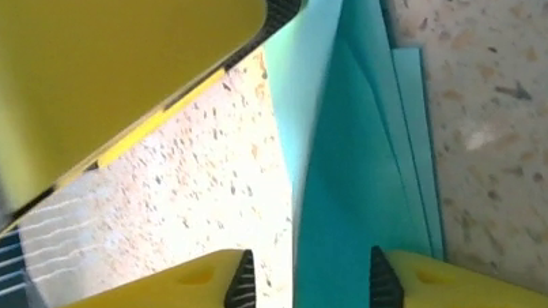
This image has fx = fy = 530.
tool-frame move to the creased paper at (344, 154) ... 1 centimeter to the right, then 1 centimeter up, then 2 centimeters forward
